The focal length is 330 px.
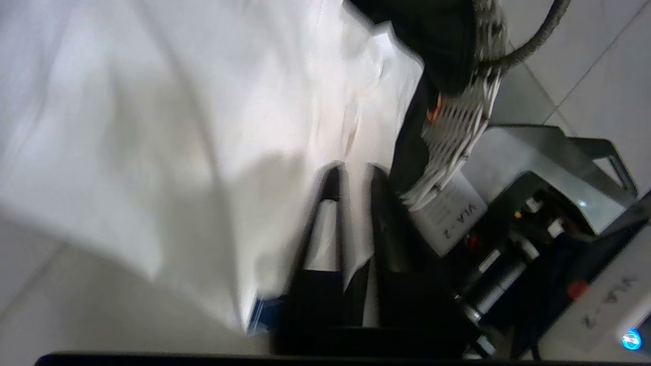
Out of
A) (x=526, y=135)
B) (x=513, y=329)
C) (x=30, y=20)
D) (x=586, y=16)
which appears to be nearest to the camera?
(x=30, y=20)

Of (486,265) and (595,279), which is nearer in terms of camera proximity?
(595,279)

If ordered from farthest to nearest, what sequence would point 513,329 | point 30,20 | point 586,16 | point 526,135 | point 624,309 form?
point 586,16 > point 526,135 > point 513,329 > point 624,309 > point 30,20

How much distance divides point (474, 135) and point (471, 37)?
3.68 inches

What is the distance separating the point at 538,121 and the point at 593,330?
599 mm

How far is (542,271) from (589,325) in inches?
3.30

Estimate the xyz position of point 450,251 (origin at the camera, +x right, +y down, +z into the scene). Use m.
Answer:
(0.181, 0.092, 0.471)

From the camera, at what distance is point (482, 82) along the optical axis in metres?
0.330

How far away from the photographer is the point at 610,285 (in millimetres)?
293

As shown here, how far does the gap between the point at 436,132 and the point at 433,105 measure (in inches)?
1.21

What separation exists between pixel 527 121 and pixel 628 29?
0.319m

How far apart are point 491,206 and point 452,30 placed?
261mm

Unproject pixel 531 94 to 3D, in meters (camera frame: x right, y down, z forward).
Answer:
(0.457, -0.202, 0.725)

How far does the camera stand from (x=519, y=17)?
67.5 centimetres

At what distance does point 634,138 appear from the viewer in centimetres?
84.4

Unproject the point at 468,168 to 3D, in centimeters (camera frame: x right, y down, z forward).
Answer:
(19.6, -2.4, 44.7)

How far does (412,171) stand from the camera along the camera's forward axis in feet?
1.167

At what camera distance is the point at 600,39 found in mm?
736

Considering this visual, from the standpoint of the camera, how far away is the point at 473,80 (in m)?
0.339

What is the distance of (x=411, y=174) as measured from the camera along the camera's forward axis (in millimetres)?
356

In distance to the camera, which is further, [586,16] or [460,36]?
[586,16]

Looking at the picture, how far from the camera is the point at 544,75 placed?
0.720 metres

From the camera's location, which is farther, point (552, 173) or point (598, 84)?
point (598, 84)
